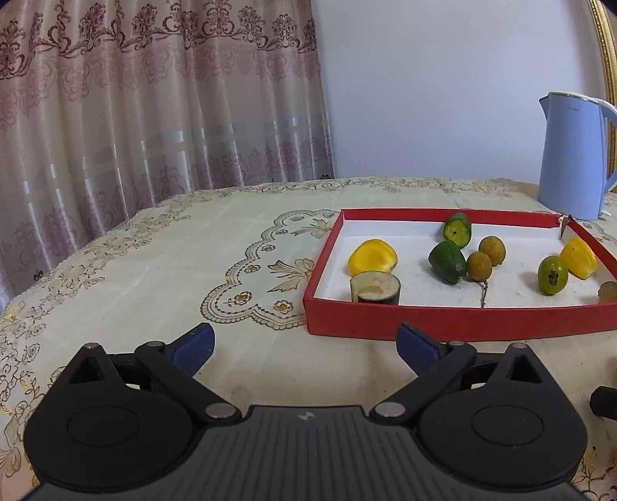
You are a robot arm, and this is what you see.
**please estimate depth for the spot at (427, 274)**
It's about 256 mm away.

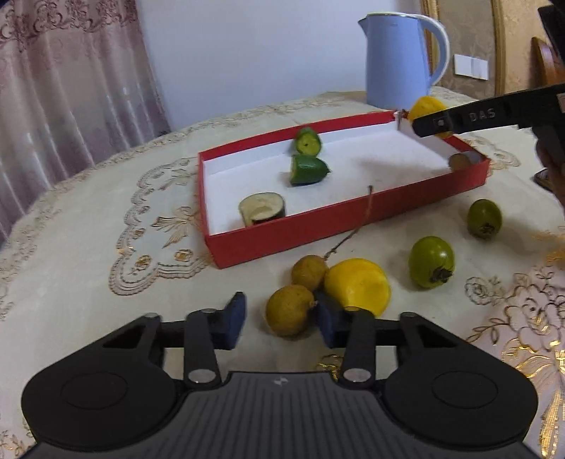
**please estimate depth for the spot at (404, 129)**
It's about 362 mm away.

